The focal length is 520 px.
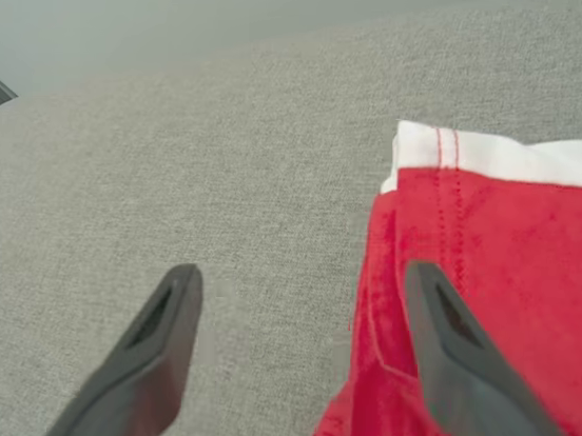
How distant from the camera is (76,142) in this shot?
372mm

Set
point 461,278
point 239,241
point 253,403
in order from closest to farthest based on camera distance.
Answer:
1. point 461,278
2. point 253,403
3. point 239,241

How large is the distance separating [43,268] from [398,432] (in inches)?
9.60

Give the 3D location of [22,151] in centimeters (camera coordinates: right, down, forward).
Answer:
(-21.1, -5.2, 40.5)

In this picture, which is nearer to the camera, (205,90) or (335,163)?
(335,163)

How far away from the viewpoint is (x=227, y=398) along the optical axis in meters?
0.198

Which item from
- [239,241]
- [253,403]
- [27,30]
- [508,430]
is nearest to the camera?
[508,430]

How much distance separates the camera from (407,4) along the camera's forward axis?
0.605 meters

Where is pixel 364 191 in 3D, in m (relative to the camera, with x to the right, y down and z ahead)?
(0.031, -0.011, 0.226)

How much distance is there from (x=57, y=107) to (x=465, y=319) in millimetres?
420

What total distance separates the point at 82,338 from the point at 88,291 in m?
0.027

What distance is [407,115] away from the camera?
0.243m

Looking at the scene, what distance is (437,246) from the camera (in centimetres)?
13.9

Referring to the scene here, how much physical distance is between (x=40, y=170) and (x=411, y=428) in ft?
1.101

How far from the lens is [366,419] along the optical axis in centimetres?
12.6

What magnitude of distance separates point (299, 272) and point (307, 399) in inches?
2.09

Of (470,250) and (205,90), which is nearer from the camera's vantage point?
(470,250)

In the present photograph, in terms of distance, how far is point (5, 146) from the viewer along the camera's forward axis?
0.427 meters

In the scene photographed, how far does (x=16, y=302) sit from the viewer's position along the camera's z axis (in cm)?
29.3

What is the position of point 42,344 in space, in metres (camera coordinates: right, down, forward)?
(-0.128, 0.066, 0.262)

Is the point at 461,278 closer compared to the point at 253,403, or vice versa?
the point at 461,278

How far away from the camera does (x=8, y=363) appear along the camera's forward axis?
26.7 centimetres

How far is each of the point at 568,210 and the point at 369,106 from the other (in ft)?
0.454
